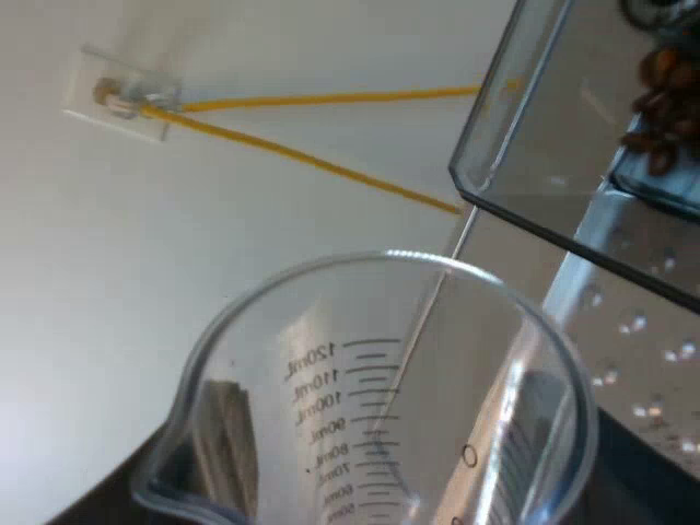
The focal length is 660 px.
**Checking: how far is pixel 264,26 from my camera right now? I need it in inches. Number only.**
32.7

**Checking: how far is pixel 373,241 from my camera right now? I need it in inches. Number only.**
38.7

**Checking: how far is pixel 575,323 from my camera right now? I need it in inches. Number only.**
8.8

